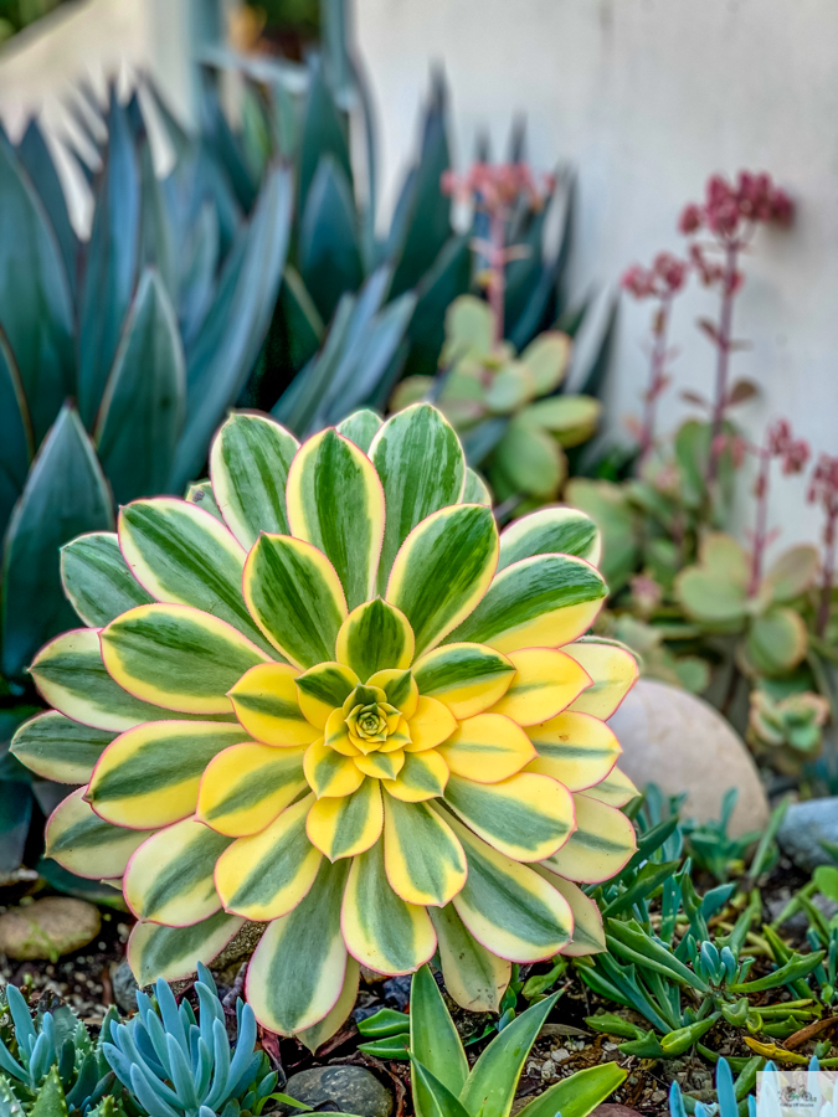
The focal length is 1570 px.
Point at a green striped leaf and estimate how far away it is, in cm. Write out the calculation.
Position in the image: (90, 685)
Endpoints: (40, 650), (231, 720)
Apparent size = sqrt((231 - 40)^2 + (720 - 650)^2) = 203 px
True size: about 7.9 cm
Distance from the camera = focal length * true size / apparent size = 1570 * 7.9 / 203 = 61.1 cm
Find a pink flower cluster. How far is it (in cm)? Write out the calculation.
Position in the image: (736, 206)
Endpoints: (679, 220), (787, 195)
Apparent size = sqrt((787 - 679)^2 + (220 - 195)^2) = 111 px
True size: about 7.1 cm
Distance from the camera = focal length * true size / apparent size = 1570 * 7.1 / 111 = 100.4 cm
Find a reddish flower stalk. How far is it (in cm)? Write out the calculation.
Position in the image: (724, 273)
Endpoints: (707, 482), (741, 171)
Apparent size = sqrt((741 - 707)^2 + (482 - 171)^2) = 313 px
True size: about 20.3 cm
Distance from the camera = focal length * true size / apparent size = 1570 * 20.3 / 313 = 101.8 cm
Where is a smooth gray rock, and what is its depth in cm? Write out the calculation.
Position in the image: (688, 753)
Endpoints: (625, 698), (766, 823)
Apparent size = sqrt((766 - 625)^2 + (823 - 698)^2) = 188 px
True size: about 9.7 cm
Distance from the camera = focal length * true size / apparent size = 1570 * 9.7 / 188 = 81.0 cm
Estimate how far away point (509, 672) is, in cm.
58.6
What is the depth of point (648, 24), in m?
1.179
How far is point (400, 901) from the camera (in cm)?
58.5
